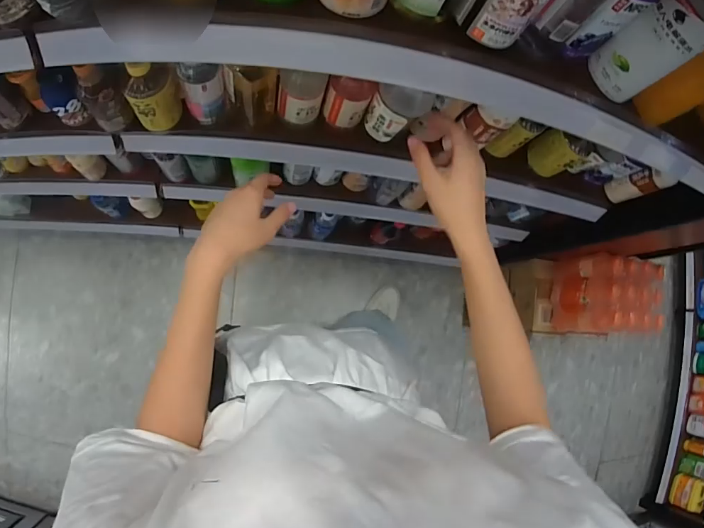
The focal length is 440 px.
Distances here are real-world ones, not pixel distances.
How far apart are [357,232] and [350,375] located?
0.869m

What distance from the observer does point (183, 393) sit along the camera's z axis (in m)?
0.379

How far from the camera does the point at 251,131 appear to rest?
634 millimetres

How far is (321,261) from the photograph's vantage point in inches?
56.60

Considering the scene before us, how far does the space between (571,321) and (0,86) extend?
130.5 cm

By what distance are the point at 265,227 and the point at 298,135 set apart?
0.262 m

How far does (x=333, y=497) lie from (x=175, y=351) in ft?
0.738

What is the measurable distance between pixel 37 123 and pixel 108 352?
0.947 meters

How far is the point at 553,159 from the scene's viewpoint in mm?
655

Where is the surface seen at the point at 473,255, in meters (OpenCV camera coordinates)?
(0.122, -0.009, 0.425)

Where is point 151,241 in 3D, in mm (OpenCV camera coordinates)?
(-643, -80, 1312)

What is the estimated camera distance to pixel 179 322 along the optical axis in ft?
1.279

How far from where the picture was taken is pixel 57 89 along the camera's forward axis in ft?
1.548

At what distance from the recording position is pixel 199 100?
20.47 inches

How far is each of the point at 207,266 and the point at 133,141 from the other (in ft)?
1.210

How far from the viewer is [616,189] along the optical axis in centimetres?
74.7

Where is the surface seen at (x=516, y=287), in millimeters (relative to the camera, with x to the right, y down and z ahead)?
(460, 58, 1154)

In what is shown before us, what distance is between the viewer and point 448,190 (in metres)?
0.430
